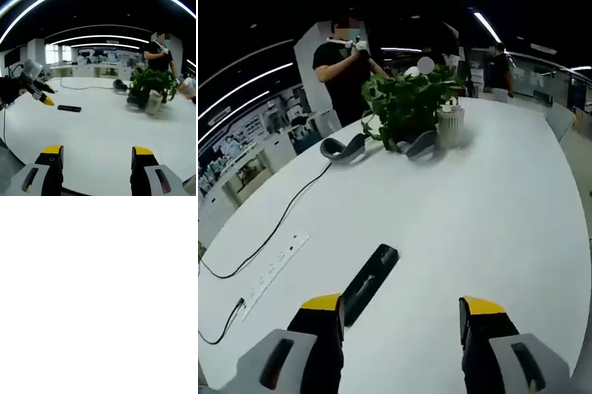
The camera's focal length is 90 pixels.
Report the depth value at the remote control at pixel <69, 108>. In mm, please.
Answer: 480 mm
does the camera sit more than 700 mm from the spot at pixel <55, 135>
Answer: no
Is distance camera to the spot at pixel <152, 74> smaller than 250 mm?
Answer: no
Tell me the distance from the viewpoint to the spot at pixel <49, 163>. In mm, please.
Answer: 57 mm
